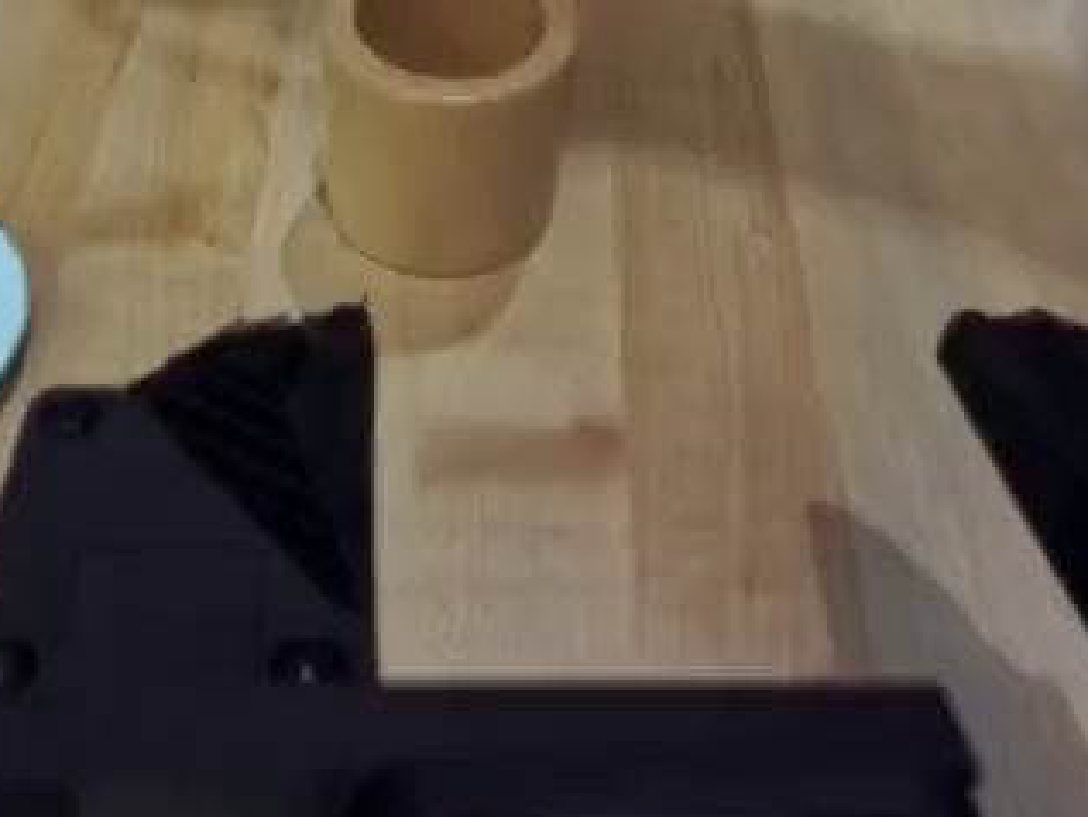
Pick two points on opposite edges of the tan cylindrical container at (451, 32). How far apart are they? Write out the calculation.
Real size ~ 5.4 cm
Edges: (327, 114), (568, 114)
Size in pixels = 568 - 327 = 241 px
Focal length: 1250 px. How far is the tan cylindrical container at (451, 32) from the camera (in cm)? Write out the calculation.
Depth = focal length * real size / size in pixels = 1250 * 5.4 / 241 = 28.0 cm
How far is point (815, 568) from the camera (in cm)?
25.3
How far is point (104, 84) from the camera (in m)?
0.348
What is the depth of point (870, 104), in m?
0.346
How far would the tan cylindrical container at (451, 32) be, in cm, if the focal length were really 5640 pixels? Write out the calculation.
Depth = focal length * real size / size in pixels = 5640 * 5.4 / 241 = 126.4 cm
